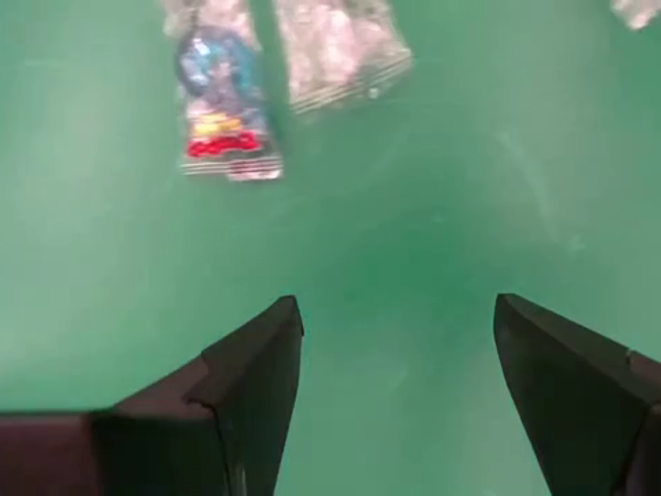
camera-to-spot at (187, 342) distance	6.7in
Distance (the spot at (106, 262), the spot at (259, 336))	4.6in
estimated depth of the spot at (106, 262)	6.9in
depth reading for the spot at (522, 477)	5.8in
